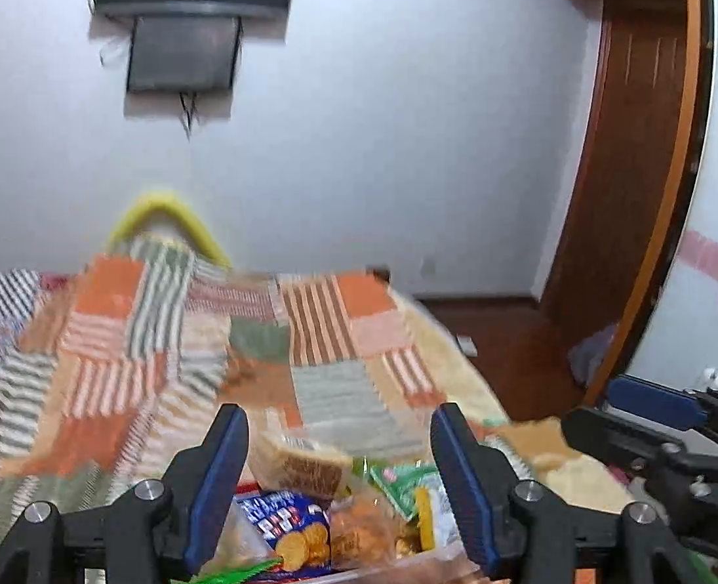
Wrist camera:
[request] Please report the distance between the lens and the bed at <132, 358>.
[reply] 56 cm
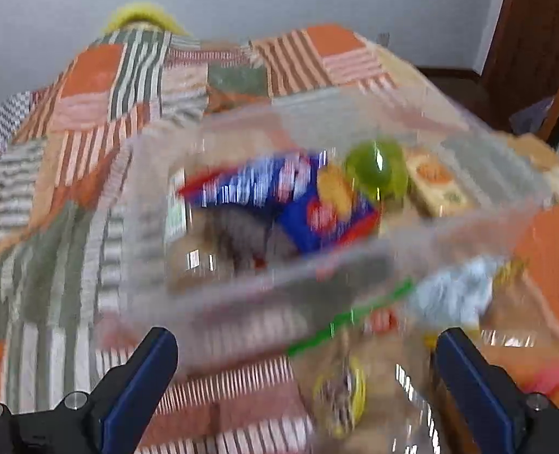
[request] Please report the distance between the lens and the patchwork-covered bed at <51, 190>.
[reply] 41 cm
